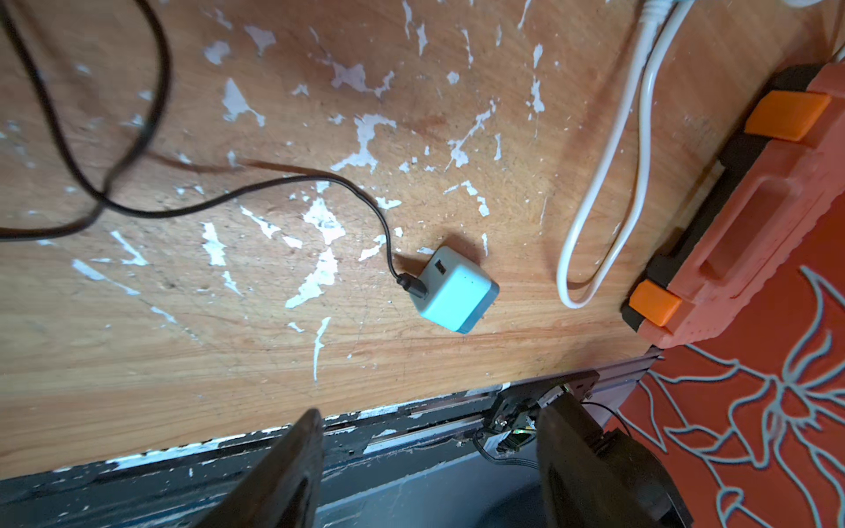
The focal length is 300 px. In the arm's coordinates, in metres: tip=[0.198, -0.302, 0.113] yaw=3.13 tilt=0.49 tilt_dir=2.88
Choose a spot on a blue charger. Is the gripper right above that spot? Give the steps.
Blue charger: pixel (462, 288)
Where the gripper would land: (348, 261)
Gap right in the image ≈ 0.059 m
Gap up in the image ≈ -0.020 m
Image right, in the arm's axes = (cos(yaw), sin(yaw)) = (cos(3.13), sin(3.13)) = (-1.000, 0.012)
Image up, in the arm's axes = (-sin(yaw), cos(yaw)) = (-0.012, -1.000)
Move = gap right * image right + gap up * image up = 0.059 * (-1.000, 0.012) + (-0.020) * (-0.012, -1.000) = (-0.059, 0.021) m
Goal = tip + move = (0.198, -0.302) + (-0.059, 0.021) = (0.139, -0.281) m
Distance to move = sqrt((-0.059)^2 + 0.021^2) = 0.063 m
Lined up (within 0.02 m)? 0.063 >= 0.02, so no
